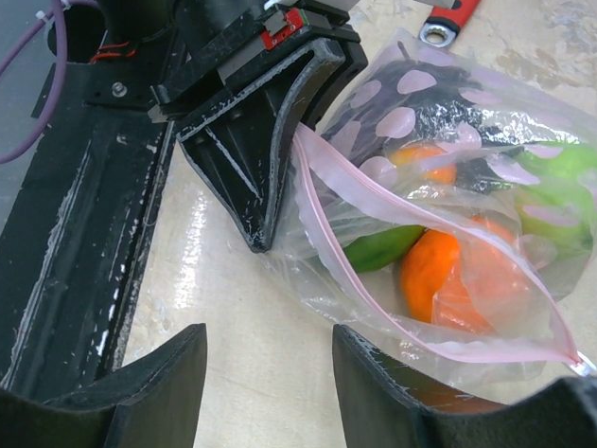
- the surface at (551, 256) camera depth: 9.0 inches
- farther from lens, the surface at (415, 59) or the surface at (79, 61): The surface at (79, 61)
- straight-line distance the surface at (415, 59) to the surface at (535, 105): 3.1 inches
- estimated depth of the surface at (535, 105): 9.9 inches
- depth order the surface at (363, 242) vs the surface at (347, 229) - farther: The surface at (363, 242)
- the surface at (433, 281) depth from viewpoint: 10.3 inches
